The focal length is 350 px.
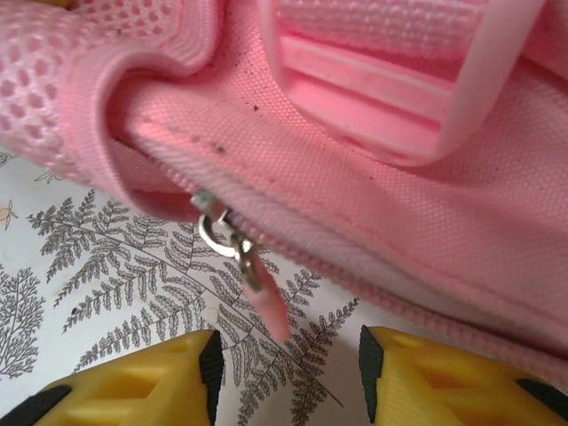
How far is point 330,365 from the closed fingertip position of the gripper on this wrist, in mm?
35

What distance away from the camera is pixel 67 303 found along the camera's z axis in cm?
14.2

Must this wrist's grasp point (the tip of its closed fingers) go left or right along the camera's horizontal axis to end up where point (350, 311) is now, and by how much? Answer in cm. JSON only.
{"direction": "right", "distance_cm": 2.2}

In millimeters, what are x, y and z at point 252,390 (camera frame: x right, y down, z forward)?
(-12, 62, 119)

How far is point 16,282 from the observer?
5.90 inches

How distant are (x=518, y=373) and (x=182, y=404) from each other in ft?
0.206

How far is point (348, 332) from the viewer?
0.125 meters

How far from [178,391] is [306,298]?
7.7cm

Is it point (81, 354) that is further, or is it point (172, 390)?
point (81, 354)

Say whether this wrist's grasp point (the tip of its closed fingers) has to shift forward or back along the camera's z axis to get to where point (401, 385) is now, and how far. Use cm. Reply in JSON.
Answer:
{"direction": "back", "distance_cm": 3.1}

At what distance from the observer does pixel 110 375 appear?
0.067m

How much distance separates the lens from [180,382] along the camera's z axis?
64 millimetres

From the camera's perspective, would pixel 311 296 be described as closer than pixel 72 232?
Yes

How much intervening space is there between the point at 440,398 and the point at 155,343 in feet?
0.350

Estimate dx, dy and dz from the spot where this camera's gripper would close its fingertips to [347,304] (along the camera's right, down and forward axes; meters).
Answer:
(0.022, -0.001, 0.037)

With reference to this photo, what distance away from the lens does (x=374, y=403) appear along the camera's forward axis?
0.082 m

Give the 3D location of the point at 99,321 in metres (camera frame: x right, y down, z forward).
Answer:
(-0.075, 0.043, 0.137)

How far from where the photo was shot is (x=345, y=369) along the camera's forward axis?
11.9 cm

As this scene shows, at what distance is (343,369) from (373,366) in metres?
0.042

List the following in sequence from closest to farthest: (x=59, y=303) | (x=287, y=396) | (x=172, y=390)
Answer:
(x=172, y=390), (x=287, y=396), (x=59, y=303)

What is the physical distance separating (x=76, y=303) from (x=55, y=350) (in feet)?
0.061

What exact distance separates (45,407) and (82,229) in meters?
0.120

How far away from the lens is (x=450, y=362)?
70 millimetres

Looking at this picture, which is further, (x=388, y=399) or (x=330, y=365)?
(x=330, y=365)

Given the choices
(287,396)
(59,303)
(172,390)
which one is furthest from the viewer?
(59,303)

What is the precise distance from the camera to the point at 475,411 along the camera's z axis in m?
0.059

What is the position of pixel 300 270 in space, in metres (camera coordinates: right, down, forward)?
(0.006, 0.023, 0.139)
